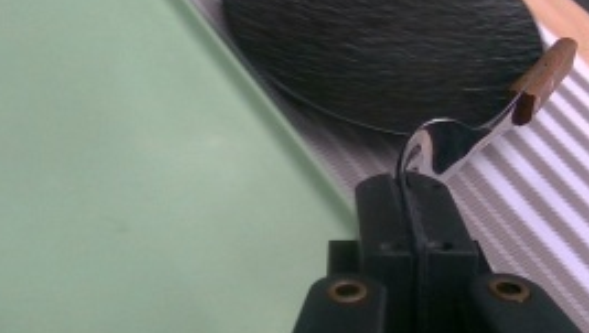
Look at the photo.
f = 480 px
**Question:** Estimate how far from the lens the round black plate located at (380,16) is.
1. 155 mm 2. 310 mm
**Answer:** 2.

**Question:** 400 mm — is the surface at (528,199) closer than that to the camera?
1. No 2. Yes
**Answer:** 2.

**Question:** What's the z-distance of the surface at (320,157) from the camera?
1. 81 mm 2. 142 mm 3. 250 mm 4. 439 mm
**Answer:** 3.

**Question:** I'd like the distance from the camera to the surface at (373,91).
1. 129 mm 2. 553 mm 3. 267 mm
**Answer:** 3.

